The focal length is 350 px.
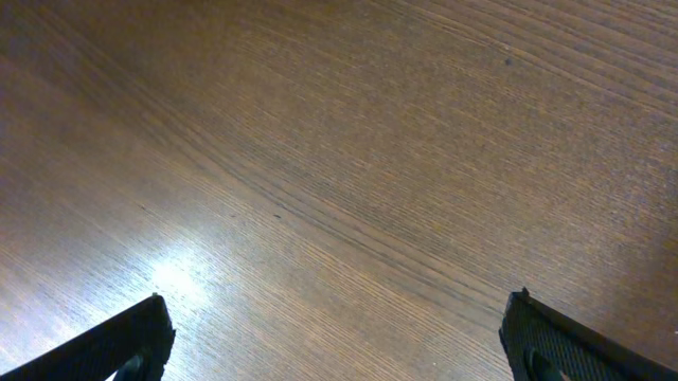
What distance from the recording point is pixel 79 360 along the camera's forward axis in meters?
0.063

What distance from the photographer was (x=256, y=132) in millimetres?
273

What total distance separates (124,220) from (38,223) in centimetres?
11.2

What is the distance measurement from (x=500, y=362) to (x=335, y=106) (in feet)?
0.694

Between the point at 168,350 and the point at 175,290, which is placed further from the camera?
the point at 175,290

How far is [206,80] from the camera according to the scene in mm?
284

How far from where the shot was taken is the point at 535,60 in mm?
217

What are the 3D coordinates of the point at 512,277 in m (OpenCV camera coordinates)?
(0.114, 0.057, 0.225)

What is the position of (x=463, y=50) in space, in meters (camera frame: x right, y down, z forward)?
(0.083, -0.094, 0.229)

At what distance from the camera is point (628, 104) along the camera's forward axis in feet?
0.671

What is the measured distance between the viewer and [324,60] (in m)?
0.256

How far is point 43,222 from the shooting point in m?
0.342

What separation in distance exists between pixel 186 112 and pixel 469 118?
225 mm

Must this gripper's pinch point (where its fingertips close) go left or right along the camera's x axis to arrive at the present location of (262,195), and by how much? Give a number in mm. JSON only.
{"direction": "left", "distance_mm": 61}

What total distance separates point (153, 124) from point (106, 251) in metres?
0.130

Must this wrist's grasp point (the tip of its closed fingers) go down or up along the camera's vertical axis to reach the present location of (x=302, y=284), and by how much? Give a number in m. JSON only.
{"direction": "down", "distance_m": 0.038}

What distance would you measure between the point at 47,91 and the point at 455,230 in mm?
399

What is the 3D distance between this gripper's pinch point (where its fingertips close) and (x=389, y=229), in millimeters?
156

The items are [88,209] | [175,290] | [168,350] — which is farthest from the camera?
[88,209]

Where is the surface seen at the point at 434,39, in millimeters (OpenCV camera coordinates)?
(65, -104, 234)

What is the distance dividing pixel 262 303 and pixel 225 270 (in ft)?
0.137

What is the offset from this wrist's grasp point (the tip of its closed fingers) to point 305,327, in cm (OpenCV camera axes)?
(-2.6, 7.3, 17.2)

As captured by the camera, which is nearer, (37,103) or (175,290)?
(175,290)

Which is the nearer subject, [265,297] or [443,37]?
[443,37]

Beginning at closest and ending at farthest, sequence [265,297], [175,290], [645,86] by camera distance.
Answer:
[645,86] → [265,297] → [175,290]

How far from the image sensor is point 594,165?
0.690 feet

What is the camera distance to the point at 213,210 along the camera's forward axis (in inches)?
11.27
